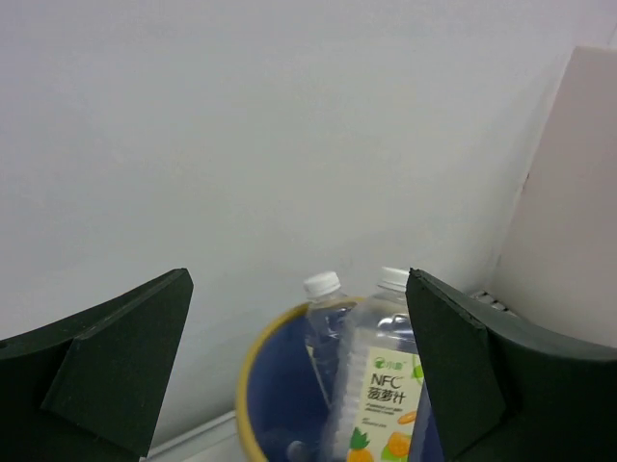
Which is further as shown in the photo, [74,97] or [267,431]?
[267,431]

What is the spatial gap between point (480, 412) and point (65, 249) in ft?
1.42

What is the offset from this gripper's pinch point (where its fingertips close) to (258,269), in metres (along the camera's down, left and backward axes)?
(0.036, 0.070, -0.398)

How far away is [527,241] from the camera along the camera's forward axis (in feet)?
2.77

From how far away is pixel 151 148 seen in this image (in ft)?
1.29

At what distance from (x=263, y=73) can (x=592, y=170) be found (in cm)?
64.4

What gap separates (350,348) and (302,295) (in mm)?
298

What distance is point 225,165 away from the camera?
1.453ft

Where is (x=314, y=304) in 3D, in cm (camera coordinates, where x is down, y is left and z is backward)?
(8.2, -0.3, -42.2)

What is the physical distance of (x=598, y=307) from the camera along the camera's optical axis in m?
0.75

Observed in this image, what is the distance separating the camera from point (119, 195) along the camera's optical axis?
39.8cm

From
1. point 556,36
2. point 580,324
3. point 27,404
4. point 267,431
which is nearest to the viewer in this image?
point 27,404

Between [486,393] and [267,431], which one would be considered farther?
[267,431]

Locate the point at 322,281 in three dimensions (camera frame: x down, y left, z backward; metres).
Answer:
(0.057, -0.012, -0.427)

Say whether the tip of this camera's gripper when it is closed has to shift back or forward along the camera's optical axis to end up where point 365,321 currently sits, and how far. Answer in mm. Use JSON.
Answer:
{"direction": "forward", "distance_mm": 180}

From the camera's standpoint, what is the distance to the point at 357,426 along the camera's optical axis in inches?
12.51

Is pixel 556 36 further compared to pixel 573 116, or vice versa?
pixel 573 116

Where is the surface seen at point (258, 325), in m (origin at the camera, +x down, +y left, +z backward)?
(0.151, 0.085, -0.604)

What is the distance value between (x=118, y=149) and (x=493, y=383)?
0.39 meters

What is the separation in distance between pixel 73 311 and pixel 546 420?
0.49 m

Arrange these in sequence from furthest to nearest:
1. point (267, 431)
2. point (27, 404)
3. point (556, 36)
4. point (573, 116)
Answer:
1. point (573, 116)
2. point (556, 36)
3. point (267, 431)
4. point (27, 404)

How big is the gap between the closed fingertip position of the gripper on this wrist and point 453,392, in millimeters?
70

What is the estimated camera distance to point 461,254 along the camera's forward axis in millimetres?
822

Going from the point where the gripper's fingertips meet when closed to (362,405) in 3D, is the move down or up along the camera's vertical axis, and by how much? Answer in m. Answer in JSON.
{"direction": "down", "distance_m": 0.129}

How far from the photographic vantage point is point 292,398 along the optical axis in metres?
0.49

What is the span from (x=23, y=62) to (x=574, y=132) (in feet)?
2.73

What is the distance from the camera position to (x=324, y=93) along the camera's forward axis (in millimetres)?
464
